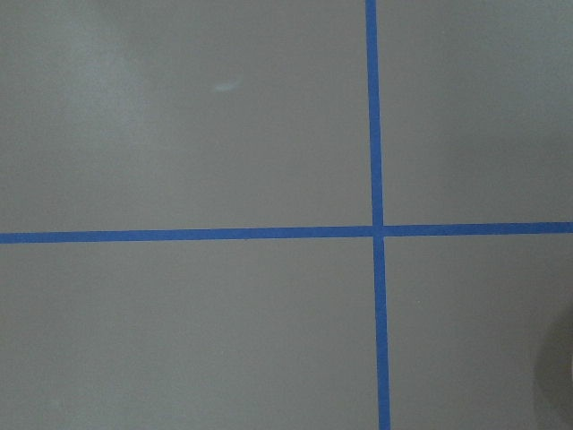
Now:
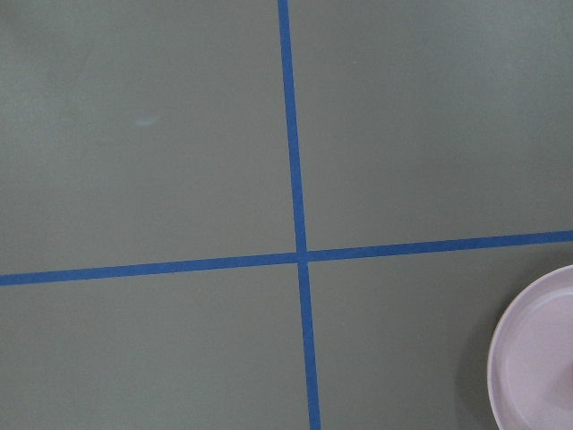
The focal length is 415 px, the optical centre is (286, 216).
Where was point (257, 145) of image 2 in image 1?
[336, 114]
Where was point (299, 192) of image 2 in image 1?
[378, 164]
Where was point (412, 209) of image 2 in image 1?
[497, 187]
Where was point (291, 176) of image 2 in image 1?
[370, 147]
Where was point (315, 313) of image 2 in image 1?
[389, 290]
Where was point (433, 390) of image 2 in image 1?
[511, 377]
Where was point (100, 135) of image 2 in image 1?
[179, 99]
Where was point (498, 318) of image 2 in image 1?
out of view
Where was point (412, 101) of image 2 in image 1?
[503, 74]
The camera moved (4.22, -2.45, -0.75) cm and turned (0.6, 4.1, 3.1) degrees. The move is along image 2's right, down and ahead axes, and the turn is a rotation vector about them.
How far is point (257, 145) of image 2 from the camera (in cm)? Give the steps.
Same point in image 1: (336, 114)
Lens distortion: small
Without the rotation = (336, 114) rotated by (-0.6, -4.1, -3.1) degrees = (301, 117)
Parallax in x = 301 − 257 = 44 px
Pixels from centre = 301 − 286 = 15 px
Depth = (focal length × move right − pixels from centre × move ahead) ÷ parallax = (415 × 4.22 − 15 × (-0.75)) ÷ 44 = (1751.3 − (-11.25)) ÷ 44 = 1762.55 ÷ 44 = 40.1 cm
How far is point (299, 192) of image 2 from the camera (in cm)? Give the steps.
Same point in image 1: (378, 164)
Lens distortion: small
Without the rotation = (378, 164) rotated by (-0.6, -4.1, -3.1) degrees = (344, 165)
Parallax in x = 344 − 299 = 45 px
Pixels from centre = 344 − 286 = 58 px
Depth = (focal length × move right − pixels from centre × move ahead) ÷ parallax = (415 × 4.22 − 58 × (-0.75)) ÷ 45 = (1751.3 − (-43.5)) ÷ 45 = 1794.8 ÷ 45 = 39.9 cm
